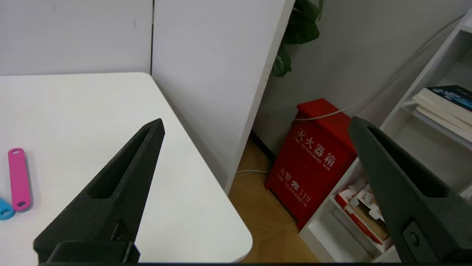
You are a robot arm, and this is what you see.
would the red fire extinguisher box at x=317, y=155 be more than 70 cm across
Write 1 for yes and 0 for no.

0

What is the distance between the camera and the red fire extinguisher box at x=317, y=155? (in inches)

Close to 42.3 in.

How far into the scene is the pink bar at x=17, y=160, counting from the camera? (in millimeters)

Around 389 mm.

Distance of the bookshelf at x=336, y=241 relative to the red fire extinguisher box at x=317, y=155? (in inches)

My estimate is 17.4 in.

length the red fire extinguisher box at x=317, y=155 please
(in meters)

Around 0.571 m long.

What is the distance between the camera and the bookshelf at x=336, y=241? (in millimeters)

Its depth is about 1150 mm.

